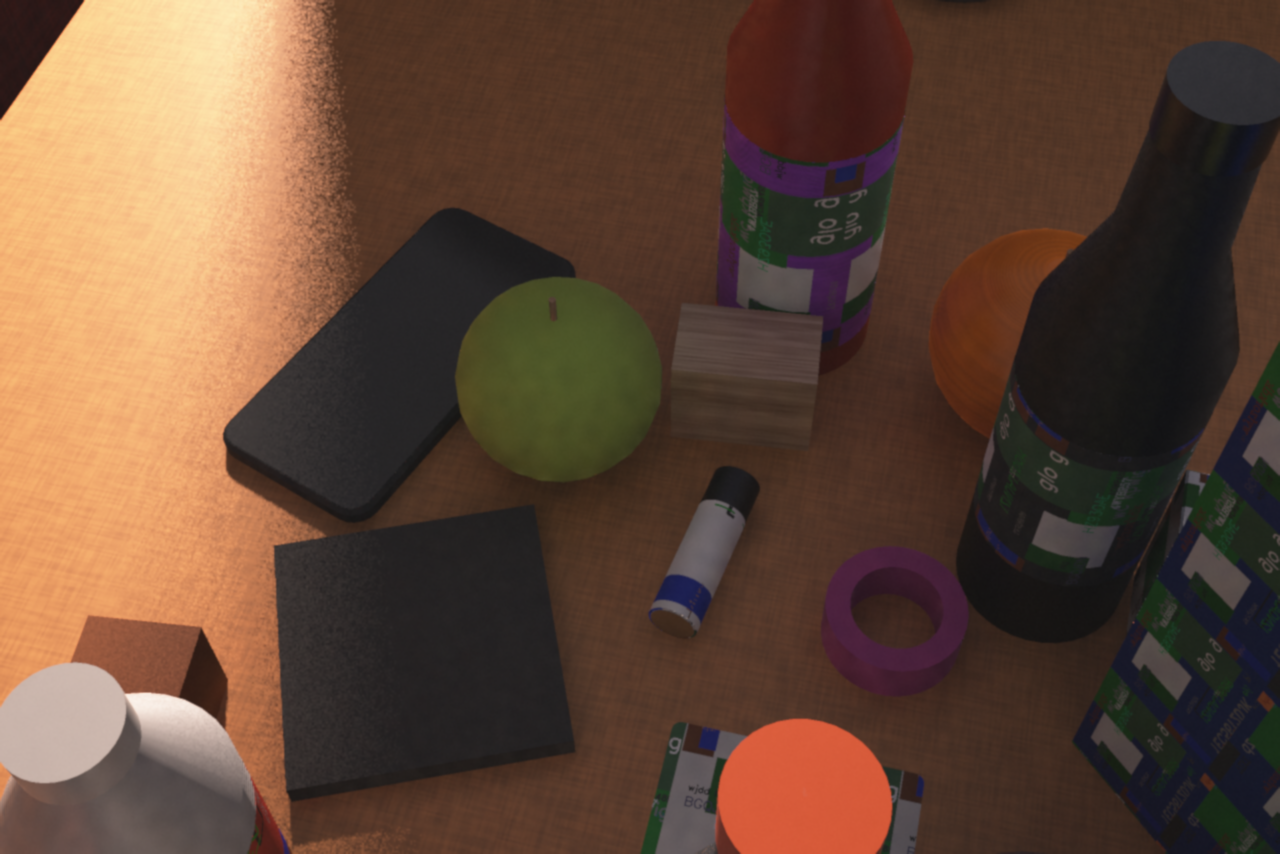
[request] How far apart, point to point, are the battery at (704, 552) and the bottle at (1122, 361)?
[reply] 17.5 cm
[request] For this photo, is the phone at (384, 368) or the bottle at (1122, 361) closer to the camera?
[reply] the bottle
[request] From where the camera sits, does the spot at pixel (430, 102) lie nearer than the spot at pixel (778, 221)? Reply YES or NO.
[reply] NO
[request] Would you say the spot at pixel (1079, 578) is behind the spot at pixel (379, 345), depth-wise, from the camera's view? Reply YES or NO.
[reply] NO
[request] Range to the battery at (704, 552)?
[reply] 54.2 cm
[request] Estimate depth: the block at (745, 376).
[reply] 55.8 cm
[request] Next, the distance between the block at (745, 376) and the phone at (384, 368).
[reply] 14.7 cm
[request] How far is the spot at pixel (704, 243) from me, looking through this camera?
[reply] 65.3 cm
